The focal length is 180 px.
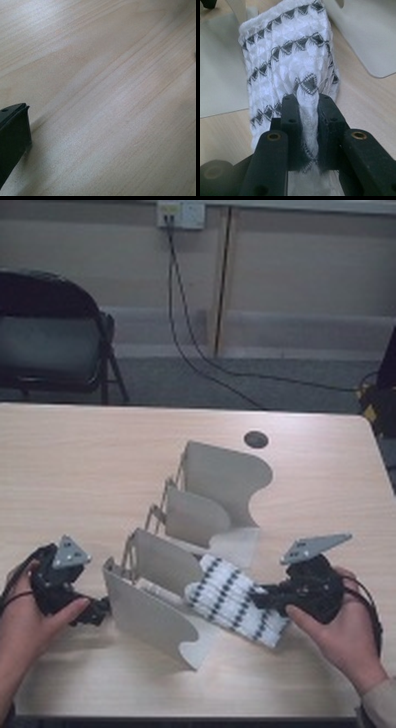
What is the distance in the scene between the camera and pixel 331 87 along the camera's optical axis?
0.142 m

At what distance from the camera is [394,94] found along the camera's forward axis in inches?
5.89

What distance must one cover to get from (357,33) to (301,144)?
0.140 m

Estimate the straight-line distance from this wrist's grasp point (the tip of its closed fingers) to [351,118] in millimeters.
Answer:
54

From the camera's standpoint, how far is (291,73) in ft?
0.379

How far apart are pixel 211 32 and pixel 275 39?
0.121 metres

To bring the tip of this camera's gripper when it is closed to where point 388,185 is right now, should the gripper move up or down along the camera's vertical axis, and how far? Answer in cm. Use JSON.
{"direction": "down", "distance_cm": 1.7}

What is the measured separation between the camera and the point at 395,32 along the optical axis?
0.174m

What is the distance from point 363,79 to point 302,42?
0.224ft

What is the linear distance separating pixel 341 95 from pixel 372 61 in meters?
0.044

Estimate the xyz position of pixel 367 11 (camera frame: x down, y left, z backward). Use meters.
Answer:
(-0.091, -0.073, -0.189)

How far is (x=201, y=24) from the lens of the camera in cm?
22.6

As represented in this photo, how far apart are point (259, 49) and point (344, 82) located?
0.082 meters

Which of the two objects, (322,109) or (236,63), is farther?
(236,63)

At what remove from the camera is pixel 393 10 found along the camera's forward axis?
0.606 feet

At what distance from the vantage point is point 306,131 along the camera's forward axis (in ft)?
0.293

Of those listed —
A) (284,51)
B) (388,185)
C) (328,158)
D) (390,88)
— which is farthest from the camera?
(390,88)

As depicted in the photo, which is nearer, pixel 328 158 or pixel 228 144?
pixel 328 158

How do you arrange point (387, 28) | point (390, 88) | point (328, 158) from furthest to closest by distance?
point (387, 28), point (390, 88), point (328, 158)

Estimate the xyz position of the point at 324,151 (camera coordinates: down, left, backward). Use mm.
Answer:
(24, -12, -80)

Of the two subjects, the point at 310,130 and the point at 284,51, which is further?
the point at 284,51

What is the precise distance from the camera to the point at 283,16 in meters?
0.150

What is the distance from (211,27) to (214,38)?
22 mm

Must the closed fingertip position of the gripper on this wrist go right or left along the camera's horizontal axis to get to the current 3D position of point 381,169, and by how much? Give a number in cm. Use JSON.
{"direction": "right", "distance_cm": 2.1}

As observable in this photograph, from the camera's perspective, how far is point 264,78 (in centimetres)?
14.4

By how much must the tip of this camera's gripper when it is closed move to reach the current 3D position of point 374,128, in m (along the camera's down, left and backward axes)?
(0.017, -0.056, -0.028)

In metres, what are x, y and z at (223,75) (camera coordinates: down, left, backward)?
(-0.024, 0.080, -0.185)
